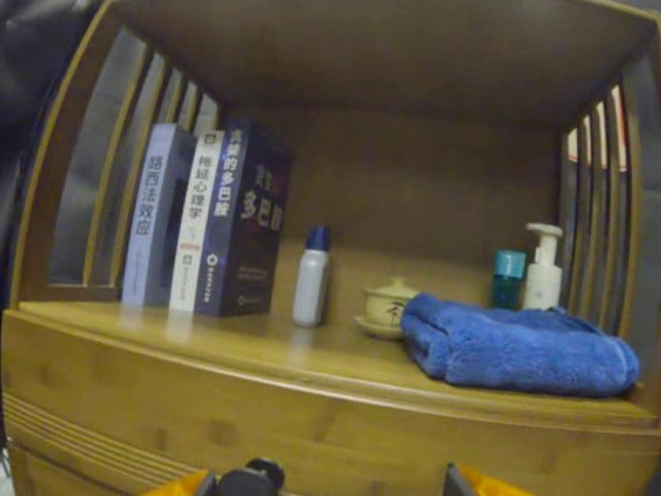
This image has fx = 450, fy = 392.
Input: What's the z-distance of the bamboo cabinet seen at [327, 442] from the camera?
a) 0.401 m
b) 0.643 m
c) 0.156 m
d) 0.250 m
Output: d) 0.250 m
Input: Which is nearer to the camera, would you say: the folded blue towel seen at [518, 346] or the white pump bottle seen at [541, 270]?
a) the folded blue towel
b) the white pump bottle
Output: a) the folded blue towel
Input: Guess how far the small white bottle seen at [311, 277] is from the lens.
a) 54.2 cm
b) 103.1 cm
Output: a) 54.2 cm
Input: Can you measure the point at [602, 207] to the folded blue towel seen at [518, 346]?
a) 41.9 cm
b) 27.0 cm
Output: b) 27.0 cm
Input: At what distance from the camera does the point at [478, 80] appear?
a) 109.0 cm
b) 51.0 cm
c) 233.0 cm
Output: b) 51.0 cm
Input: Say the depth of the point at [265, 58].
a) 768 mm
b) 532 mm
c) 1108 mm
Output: b) 532 mm
